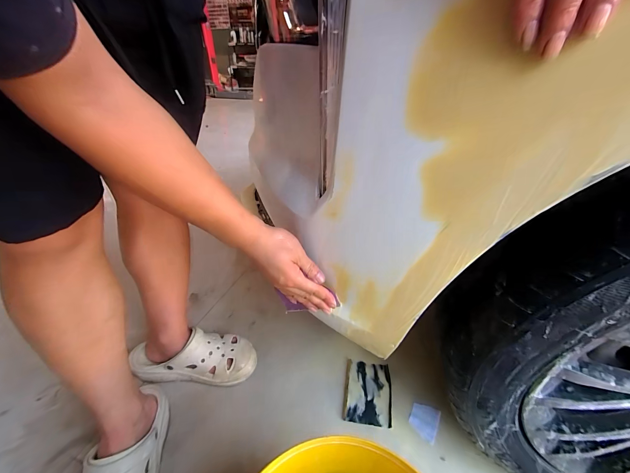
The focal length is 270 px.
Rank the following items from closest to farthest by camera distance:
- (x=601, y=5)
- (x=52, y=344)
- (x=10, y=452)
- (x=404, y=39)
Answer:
1. (x=601, y=5)
2. (x=404, y=39)
3. (x=52, y=344)
4. (x=10, y=452)

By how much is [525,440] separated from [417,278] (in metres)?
0.32

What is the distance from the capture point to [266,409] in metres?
0.58

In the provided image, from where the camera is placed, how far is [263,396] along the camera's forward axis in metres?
0.61

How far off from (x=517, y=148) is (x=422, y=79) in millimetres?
99

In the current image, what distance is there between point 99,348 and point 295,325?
472 mm

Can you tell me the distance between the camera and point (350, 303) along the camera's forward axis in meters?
0.41

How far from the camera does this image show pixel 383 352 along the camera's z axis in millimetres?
434

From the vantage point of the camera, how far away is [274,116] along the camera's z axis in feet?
1.56

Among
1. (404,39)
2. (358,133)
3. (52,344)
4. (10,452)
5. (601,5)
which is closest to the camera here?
(601,5)

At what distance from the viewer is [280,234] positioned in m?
0.39

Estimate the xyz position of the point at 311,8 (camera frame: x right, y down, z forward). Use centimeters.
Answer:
(-0.6, -35.0, 41.1)

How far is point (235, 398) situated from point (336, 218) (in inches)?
20.06

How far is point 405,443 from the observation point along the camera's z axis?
0.53 metres

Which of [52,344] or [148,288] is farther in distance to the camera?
[148,288]

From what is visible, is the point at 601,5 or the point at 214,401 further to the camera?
the point at 214,401

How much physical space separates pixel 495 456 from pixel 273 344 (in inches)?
19.69

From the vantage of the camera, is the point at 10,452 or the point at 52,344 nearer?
the point at 52,344

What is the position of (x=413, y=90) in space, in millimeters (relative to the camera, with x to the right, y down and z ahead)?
(91, -135, 247)

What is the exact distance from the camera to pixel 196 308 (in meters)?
0.81

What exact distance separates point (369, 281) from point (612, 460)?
45.1cm

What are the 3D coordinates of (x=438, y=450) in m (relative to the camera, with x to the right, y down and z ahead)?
(0.243, 0.422, 0.527)

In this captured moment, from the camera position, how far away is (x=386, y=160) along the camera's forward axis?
0.947 ft
